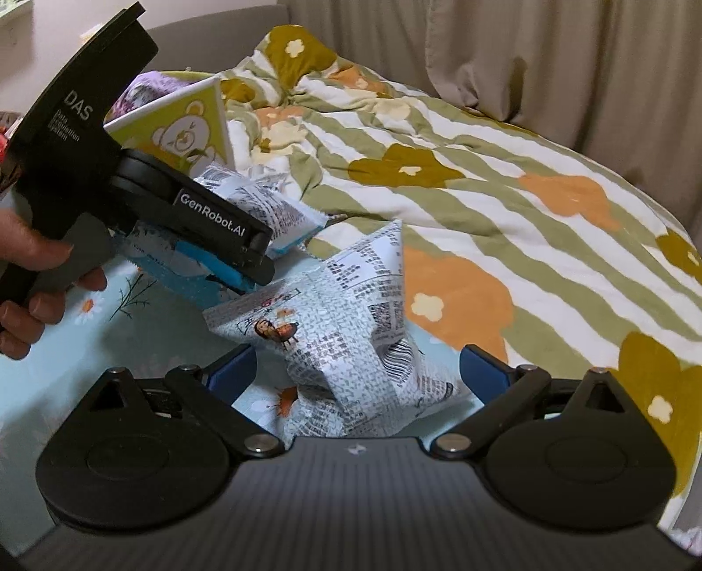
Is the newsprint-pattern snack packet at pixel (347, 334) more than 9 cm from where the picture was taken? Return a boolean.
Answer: True
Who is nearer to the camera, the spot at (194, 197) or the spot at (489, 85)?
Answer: The spot at (194, 197).
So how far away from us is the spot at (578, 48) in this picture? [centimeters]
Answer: Approximately 68.0 cm.
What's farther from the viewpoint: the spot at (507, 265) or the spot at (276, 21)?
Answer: The spot at (276, 21).
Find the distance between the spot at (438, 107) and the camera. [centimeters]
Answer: Approximately 93.5 cm.
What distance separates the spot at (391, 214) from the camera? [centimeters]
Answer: Approximately 58.7 cm.
